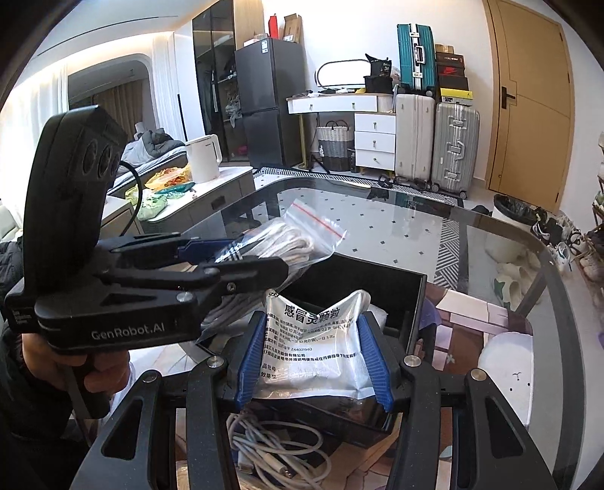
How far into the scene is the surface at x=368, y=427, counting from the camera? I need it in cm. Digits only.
9
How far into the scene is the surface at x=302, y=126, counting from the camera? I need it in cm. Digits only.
222
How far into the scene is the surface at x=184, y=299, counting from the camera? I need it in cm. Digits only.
10
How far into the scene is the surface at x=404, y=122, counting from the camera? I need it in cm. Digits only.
152
